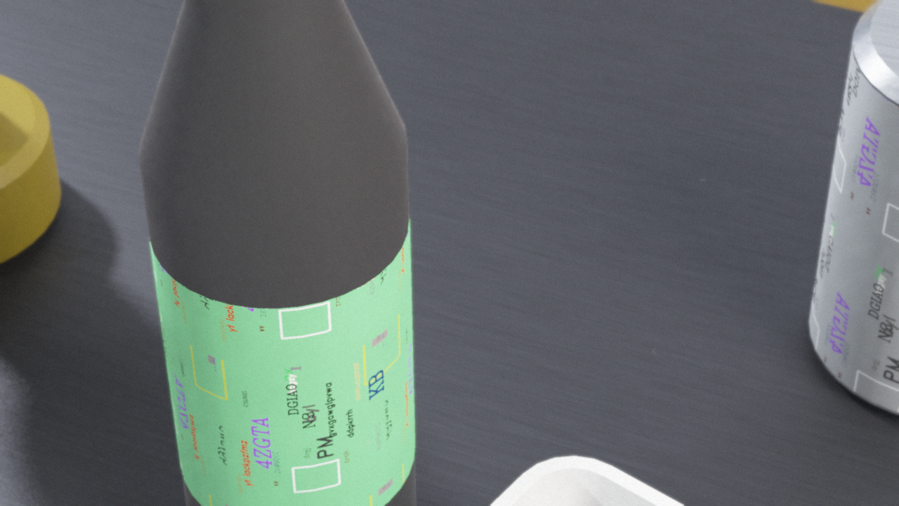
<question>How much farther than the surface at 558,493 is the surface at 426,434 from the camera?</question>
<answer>74 mm</answer>
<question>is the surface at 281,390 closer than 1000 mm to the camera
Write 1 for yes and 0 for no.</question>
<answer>1</answer>
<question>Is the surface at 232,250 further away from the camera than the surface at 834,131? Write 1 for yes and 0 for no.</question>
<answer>0</answer>
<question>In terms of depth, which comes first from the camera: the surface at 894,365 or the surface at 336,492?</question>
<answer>the surface at 336,492</answer>
